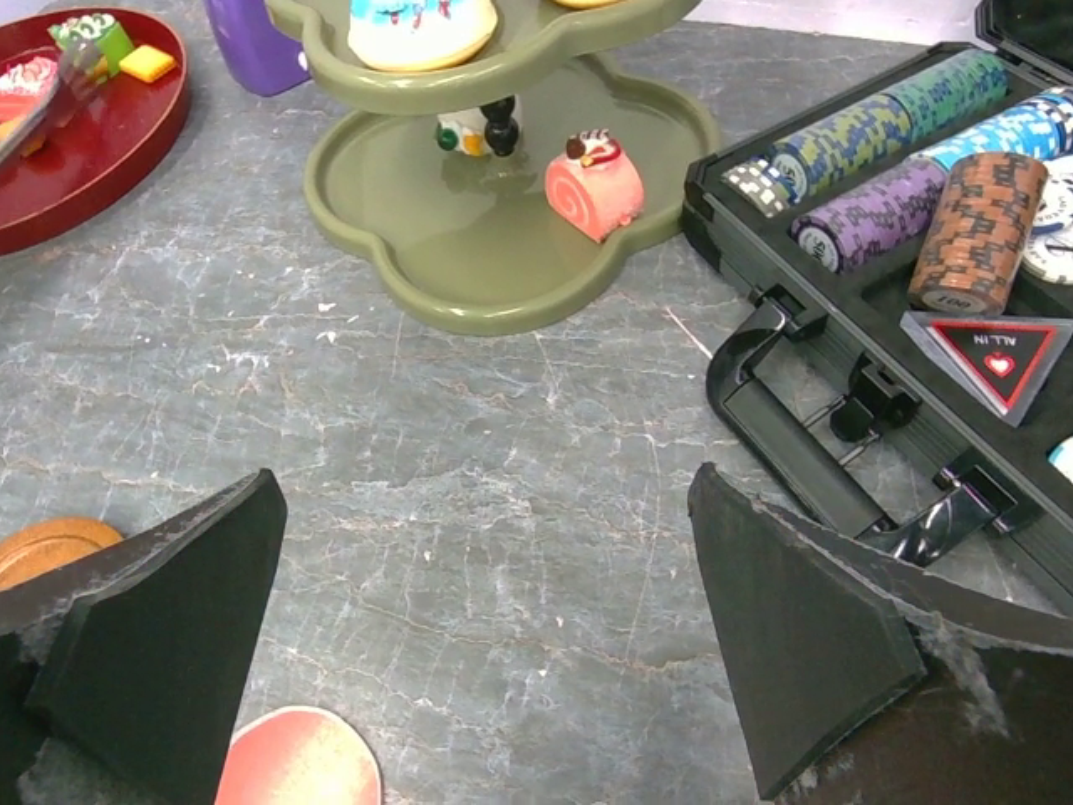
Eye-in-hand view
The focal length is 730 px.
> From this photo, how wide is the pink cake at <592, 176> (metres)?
0.055 meters
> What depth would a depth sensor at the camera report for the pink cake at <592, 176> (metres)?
0.419 meters
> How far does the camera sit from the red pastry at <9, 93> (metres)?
0.583 meters
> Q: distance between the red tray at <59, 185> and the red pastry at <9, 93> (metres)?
0.102 meters
